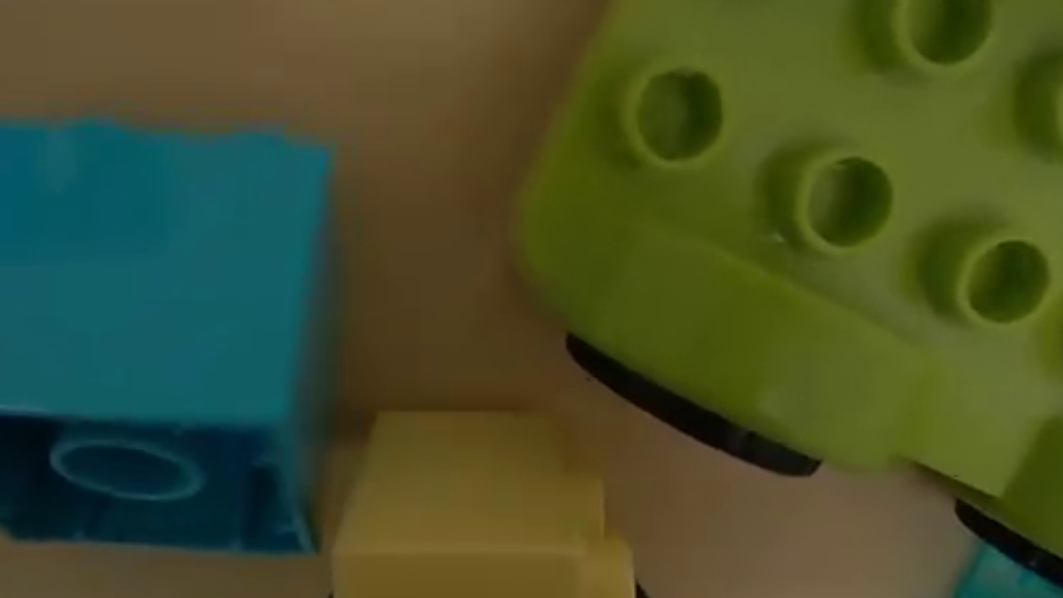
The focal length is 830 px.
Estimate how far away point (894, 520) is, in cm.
10.0
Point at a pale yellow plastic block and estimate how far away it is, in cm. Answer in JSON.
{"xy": [480, 573], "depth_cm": 6.2}
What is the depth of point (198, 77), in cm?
8.7
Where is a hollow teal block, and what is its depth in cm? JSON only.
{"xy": [102, 340], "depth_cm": 6.6}
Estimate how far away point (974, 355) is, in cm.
7.5
